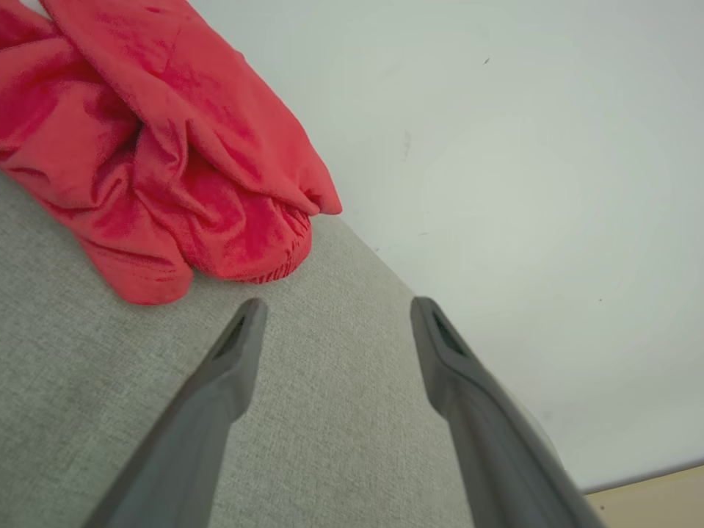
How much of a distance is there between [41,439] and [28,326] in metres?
0.04

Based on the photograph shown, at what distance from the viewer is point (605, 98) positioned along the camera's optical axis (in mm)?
559

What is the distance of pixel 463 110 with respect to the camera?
57.6 cm

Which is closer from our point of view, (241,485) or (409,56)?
(241,485)

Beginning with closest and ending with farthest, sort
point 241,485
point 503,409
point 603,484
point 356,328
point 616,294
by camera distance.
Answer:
point 503,409
point 241,485
point 356,328
point 616,294
point 603,484

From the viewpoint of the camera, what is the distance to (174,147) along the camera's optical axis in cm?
13.1

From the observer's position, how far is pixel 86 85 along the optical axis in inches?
5.07

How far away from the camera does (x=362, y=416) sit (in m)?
0.23

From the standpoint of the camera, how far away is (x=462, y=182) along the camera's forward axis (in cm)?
64.8

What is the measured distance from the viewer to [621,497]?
1.29 m

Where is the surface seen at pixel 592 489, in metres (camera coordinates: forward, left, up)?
(1.300, -0.842, -0.790)

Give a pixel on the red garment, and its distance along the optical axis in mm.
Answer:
[153, 161], 136 mm

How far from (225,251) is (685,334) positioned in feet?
3.52

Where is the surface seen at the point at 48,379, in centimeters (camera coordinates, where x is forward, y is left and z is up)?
(11.8, 10.6, -4.1)

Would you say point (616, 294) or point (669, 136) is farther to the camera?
point (616, 294)

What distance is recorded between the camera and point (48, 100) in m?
0.12

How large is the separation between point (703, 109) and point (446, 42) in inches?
16.63

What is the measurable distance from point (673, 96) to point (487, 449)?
73.5 centimetres
